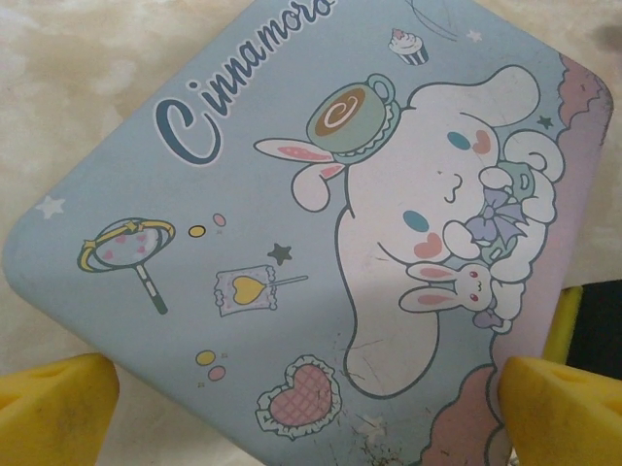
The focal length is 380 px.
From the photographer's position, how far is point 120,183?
0.333 ft

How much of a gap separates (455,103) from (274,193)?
0.073 metres

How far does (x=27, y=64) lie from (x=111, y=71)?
0.039m

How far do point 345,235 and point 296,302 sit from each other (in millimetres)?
23

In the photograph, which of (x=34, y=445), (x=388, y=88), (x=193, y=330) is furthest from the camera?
(x=388, y=88)

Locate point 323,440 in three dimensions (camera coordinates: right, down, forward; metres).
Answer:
(0.004, 0.046, 0.085)

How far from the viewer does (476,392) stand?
0.094 m

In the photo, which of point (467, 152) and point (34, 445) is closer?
point (34, 445)

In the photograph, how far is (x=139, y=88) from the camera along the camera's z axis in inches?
7.74

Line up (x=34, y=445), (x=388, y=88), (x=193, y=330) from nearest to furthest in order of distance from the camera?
(x=34, y=445), (x=193, y=330), (x=388, y=88)

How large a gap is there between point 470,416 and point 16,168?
202 millimetres

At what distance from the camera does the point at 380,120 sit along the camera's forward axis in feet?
0.404

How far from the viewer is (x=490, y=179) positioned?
4.73 inches

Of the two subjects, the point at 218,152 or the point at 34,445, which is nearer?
the point at 34,445

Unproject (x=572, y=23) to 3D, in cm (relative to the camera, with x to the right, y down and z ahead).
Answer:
(19.9, -15.8, 28.1)

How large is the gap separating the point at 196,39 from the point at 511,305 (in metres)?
0.208

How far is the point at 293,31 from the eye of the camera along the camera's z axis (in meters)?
0.131

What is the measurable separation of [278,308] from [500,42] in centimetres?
13.2

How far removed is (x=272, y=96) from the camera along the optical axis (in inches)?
4.73

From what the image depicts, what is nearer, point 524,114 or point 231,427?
point 231,427

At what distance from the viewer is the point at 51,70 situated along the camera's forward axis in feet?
0.629

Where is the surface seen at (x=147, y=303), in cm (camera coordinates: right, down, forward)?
(-3.8, 1.6, 9.2)

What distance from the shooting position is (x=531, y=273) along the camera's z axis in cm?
10.9
